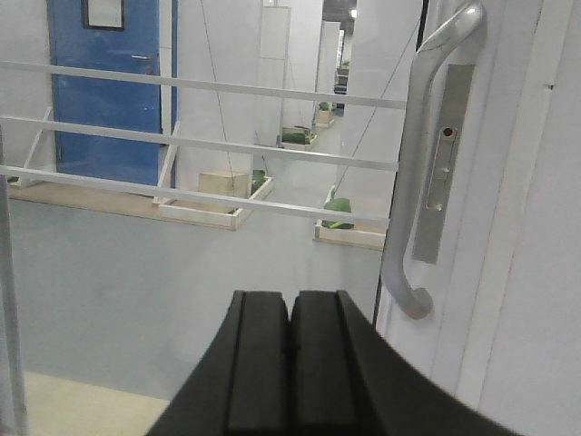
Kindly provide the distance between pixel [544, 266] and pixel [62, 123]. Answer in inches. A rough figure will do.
~23 inches

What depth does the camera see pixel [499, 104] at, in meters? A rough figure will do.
~0.45 meters

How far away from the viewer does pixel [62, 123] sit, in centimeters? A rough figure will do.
~57 centimeters

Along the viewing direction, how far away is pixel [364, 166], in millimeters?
~502 millimeters

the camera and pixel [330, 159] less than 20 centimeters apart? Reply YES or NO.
NO

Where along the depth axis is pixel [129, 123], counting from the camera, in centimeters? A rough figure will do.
~55 centimeters

